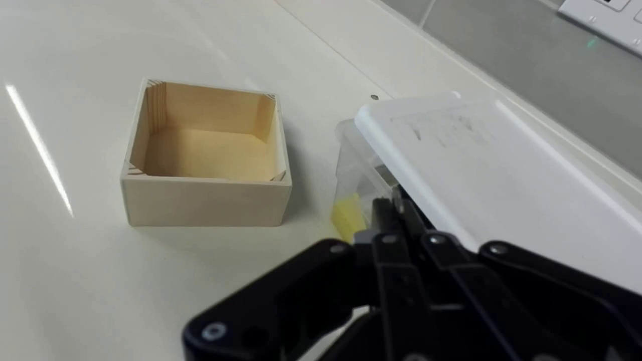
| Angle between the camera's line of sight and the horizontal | 45 degrees |
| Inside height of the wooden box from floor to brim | 0.06 metres |
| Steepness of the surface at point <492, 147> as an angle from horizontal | 1 degree |
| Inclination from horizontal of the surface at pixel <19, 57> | 0 degrees |
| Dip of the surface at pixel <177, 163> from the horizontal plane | 2 degrees |
